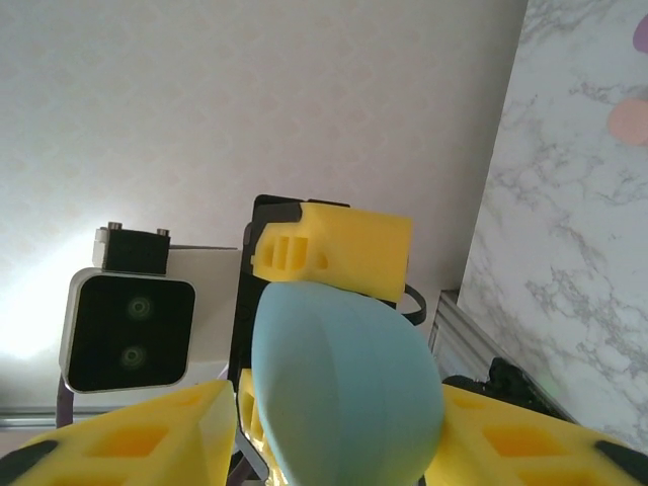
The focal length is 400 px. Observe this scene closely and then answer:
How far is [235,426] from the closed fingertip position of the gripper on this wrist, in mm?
23

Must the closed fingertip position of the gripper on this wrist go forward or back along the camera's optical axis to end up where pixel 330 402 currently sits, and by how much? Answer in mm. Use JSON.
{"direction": "back", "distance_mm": 25}

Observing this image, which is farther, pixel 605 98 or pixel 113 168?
pixel 113 168

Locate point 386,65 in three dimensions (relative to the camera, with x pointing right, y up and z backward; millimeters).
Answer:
(103, 300, -659)

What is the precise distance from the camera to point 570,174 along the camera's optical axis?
0.50m

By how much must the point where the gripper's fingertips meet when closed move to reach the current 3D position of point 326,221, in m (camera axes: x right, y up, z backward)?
(0.000, 0.042, -0.013)

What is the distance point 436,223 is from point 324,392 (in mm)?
730

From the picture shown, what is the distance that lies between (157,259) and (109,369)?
1.68 inches

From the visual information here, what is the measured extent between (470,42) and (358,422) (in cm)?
75.2

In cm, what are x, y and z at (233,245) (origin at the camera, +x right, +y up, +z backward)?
(-15.9, 0.1, -70.2)

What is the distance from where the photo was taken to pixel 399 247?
10.8 centimetres

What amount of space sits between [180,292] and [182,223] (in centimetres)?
55.8

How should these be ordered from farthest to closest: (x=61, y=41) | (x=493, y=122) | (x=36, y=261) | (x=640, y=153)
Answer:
(x=493, y=122)
(x=36, y=261)
(x=61, y=41)
(x=640, y=153)

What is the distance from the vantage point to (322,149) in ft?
2.23

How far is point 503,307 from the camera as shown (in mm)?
613

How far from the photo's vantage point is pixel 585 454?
60 millimetres

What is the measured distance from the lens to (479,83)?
696 mm

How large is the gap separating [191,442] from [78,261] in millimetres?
715

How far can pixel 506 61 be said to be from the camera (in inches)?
27.25

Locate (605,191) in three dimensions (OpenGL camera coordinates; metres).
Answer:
(0.318, 0.061, -0.447)

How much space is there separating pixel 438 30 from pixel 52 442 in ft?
2.45

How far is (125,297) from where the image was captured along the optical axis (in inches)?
5.55

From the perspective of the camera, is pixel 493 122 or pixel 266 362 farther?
pixel 493 122

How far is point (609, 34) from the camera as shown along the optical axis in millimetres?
457

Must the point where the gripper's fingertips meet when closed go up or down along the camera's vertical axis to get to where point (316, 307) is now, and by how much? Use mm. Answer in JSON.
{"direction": "up", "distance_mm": 23}

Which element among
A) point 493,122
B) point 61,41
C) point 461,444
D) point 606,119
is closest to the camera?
point 461,444

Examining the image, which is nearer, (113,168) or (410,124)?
(113,168)
